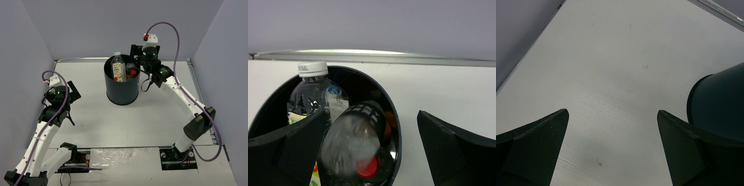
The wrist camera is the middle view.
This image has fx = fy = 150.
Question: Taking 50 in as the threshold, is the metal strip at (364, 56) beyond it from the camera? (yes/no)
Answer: No

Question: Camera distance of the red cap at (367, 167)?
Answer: 19.1 cm

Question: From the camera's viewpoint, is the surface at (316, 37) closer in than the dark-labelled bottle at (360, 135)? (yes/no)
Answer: No

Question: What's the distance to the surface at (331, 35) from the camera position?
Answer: 51.2 cm

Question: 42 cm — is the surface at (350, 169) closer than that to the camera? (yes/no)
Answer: Yes

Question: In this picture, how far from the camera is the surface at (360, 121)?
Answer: 18.7 cm

